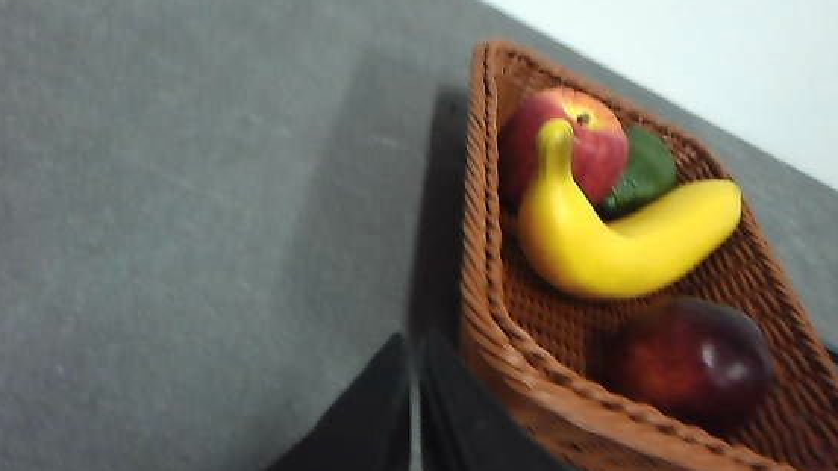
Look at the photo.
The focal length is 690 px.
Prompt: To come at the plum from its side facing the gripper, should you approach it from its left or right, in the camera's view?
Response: left

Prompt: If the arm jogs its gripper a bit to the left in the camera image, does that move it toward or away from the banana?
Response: away from

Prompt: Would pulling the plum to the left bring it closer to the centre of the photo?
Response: yes

